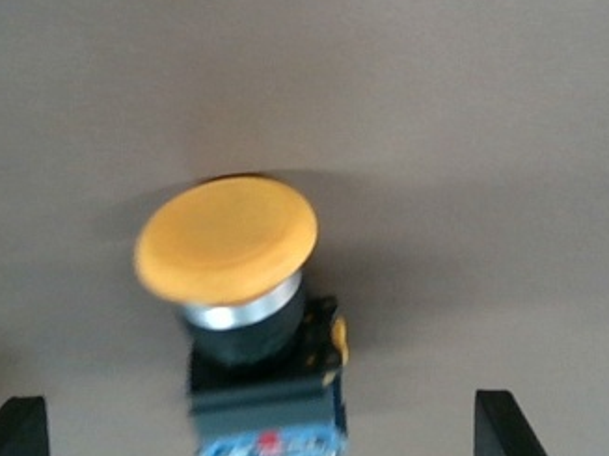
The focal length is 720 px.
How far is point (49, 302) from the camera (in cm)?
18.2
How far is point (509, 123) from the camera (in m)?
0.17
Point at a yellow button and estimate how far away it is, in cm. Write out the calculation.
Pixel: (228, 239)
Endpoints: (138, 241), (315, 241)
Span in the image = 315 - 138 = 177 px
True span: about 3.8 cm
Depth = focal length * true span / span in the image = 720 * 3.8 / 177 = 15.5 cm
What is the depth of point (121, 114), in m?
0.16
